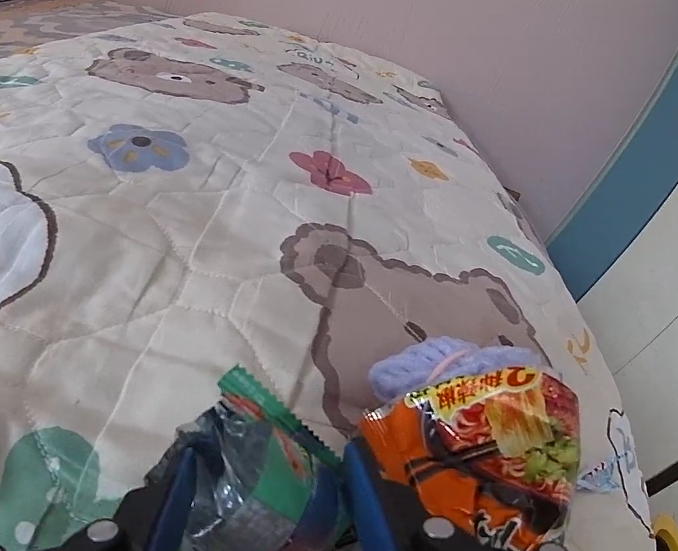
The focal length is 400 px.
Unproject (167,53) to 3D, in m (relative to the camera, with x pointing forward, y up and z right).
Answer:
(0.545, 0.378, -0.253)

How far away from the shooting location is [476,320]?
280mm

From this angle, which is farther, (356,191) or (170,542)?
(356,191)

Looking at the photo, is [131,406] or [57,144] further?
[57,144]

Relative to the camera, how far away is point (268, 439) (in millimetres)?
100

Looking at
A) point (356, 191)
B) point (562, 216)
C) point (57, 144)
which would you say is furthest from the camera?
point (562, 216)

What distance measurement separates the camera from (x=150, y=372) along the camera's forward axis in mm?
143

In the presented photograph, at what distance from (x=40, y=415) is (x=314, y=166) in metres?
0.32

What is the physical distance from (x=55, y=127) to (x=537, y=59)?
1.55 m

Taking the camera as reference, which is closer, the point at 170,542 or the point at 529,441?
the point at 170,542

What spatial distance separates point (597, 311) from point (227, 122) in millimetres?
1342

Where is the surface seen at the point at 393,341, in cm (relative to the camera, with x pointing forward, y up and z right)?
(22.0, -3.6, 3.1)

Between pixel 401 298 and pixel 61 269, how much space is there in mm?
197

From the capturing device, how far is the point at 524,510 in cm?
9.6

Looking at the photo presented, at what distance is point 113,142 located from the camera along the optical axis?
261 millimetres

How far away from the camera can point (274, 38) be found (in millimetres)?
1083

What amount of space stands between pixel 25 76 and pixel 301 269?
425mm

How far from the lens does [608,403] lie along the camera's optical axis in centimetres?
32.2

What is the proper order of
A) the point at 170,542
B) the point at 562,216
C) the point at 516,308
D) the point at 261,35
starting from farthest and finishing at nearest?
the point at 562,216, the point at 261,35, the point at 516,308, the point at 170,542

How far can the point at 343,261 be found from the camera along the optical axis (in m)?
0.26

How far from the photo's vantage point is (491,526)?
0.314ft

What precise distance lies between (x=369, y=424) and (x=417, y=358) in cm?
4.9

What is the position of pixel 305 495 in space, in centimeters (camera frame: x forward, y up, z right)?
(9.5, -5.8, -0.8)
